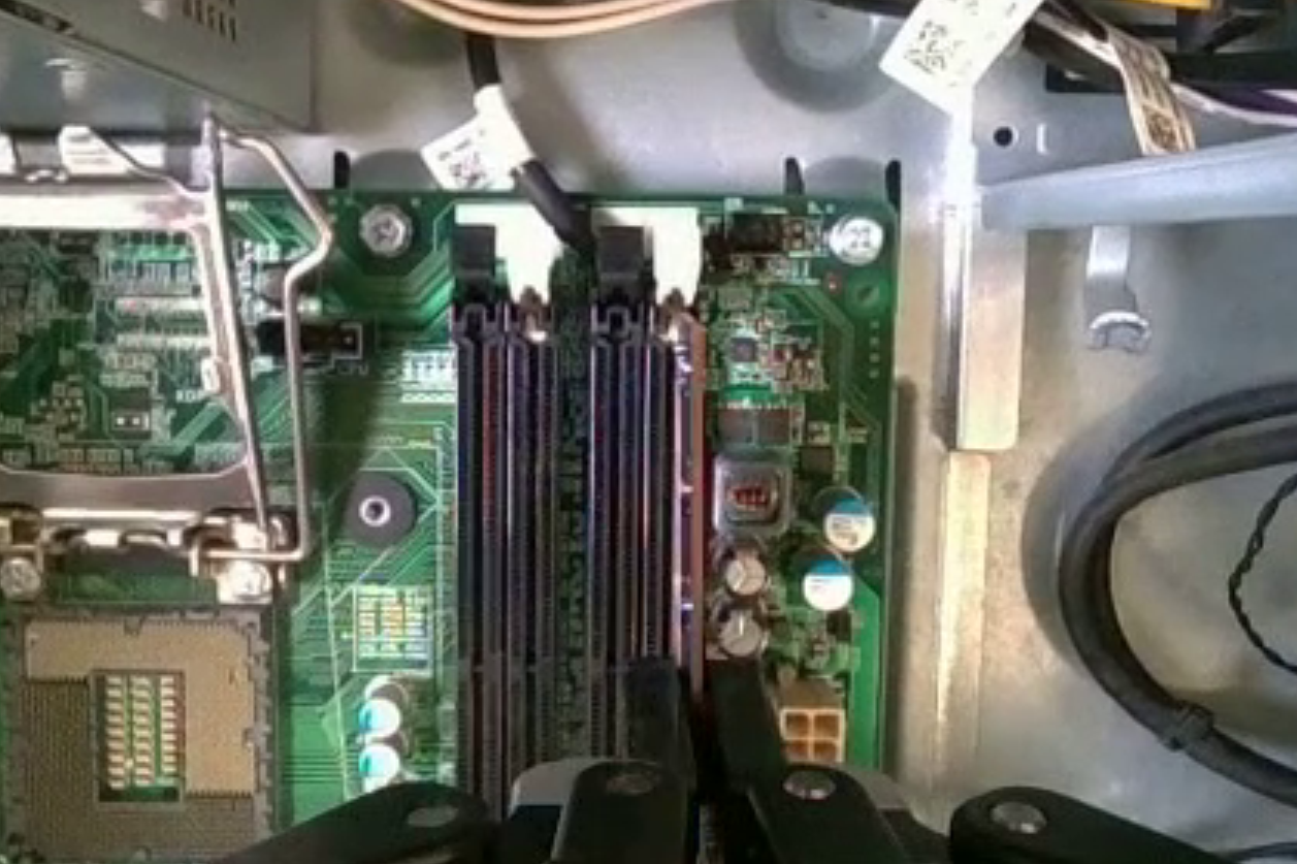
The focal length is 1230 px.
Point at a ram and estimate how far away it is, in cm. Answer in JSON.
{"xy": [691, 540], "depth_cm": 18.3}
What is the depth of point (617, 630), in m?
0.184
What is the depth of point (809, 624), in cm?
19.1
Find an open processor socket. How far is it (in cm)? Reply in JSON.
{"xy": [128, 704], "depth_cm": 19.4}
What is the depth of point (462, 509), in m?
0.186
